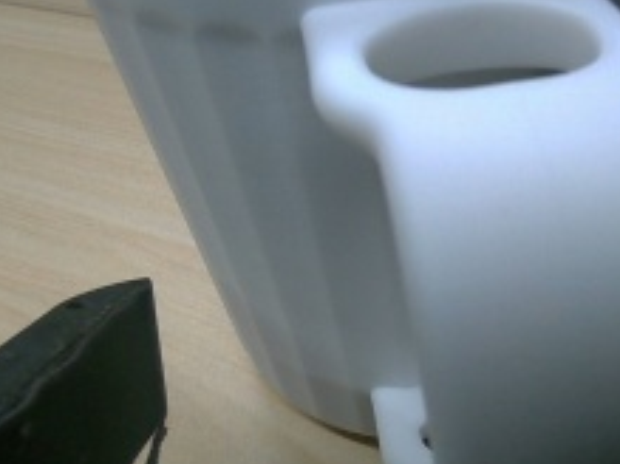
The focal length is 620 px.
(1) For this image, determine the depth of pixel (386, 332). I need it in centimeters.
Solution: Somewhere near 9.3 cm.
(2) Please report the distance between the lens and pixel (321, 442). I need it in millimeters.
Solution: Roughly 124 mm from the viewpoint.
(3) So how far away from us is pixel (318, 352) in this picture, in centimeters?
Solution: That's 10.2 cm.
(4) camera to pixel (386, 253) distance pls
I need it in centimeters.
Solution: Close to 8.0 cm.
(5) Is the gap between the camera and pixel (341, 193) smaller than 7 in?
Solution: yep
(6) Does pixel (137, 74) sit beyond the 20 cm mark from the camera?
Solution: nope
